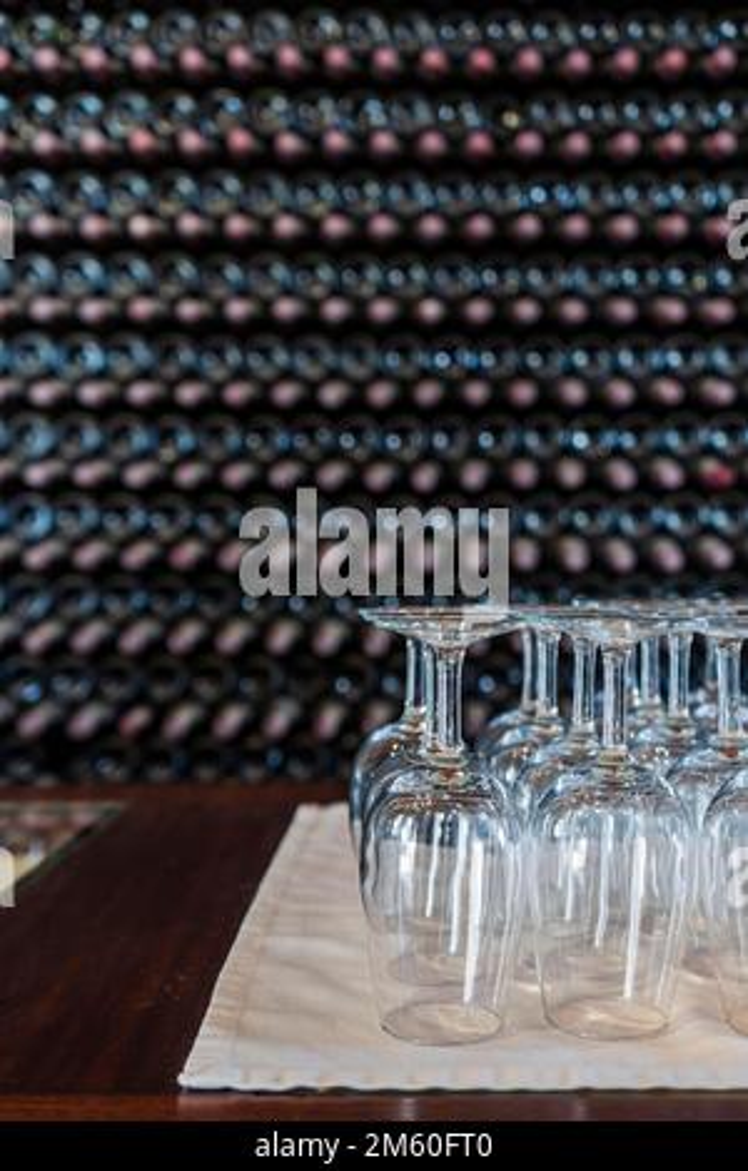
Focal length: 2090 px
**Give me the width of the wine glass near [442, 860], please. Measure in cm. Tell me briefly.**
Looks like 6.7 cm.

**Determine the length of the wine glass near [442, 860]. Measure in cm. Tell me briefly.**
Best guess, 18.8 cm.

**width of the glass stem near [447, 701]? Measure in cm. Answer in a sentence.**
It's about 1.0 cm across.

